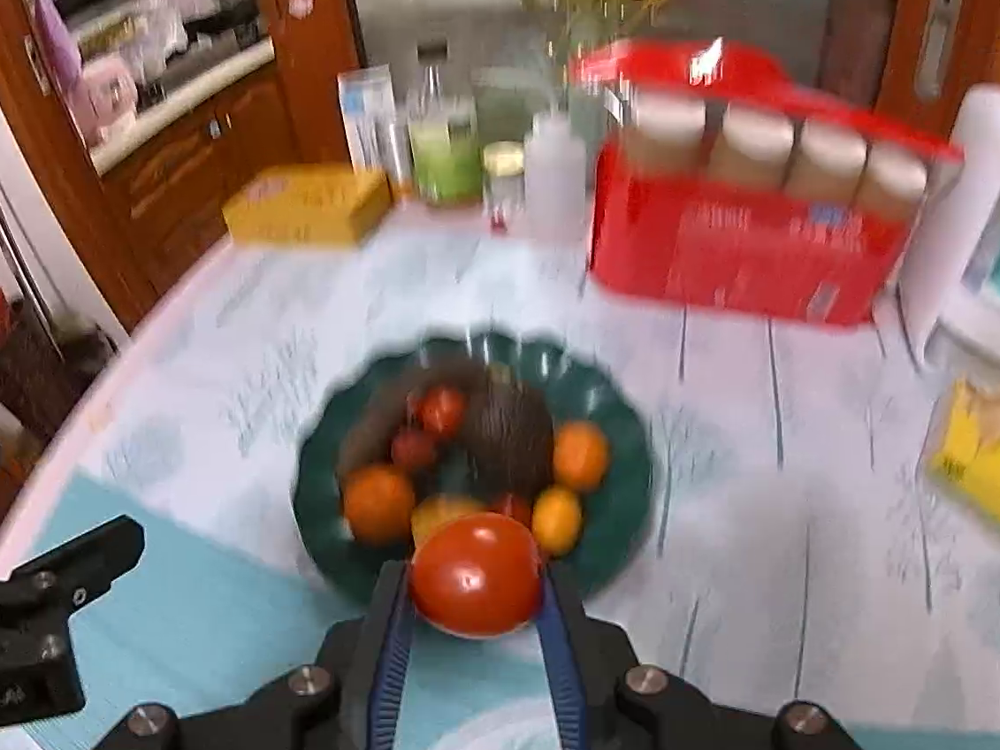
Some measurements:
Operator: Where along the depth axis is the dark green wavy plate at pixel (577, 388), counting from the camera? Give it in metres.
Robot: about 0.39 m
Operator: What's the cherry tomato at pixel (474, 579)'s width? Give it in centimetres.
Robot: about 3 cm
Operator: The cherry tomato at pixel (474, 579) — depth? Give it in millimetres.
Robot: about 108 mm
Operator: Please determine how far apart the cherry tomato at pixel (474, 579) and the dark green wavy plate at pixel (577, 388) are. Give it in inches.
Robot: about 12 in
